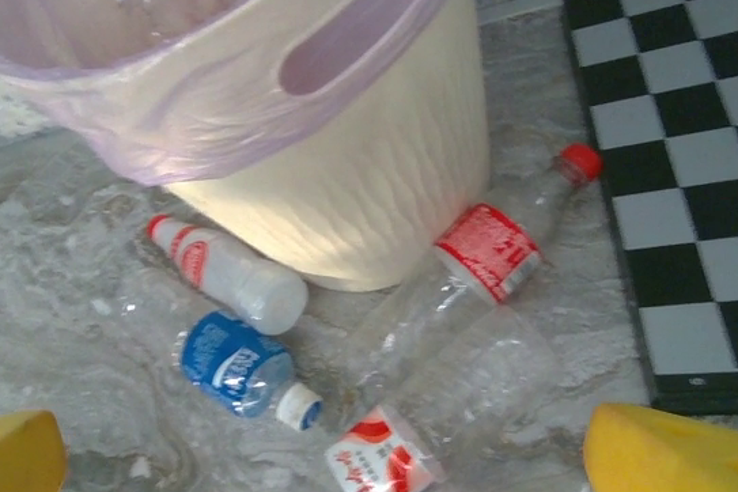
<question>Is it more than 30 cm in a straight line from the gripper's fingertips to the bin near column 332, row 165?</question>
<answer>no</answer>
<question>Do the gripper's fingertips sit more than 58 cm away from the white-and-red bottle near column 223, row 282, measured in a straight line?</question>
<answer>no</answer>
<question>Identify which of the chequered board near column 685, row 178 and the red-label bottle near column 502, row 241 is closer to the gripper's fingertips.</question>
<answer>the red-label bottle</answer>
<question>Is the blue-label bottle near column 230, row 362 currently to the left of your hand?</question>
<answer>yes</answer>
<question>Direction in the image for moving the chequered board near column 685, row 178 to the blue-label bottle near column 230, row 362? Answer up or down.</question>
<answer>down</answer>
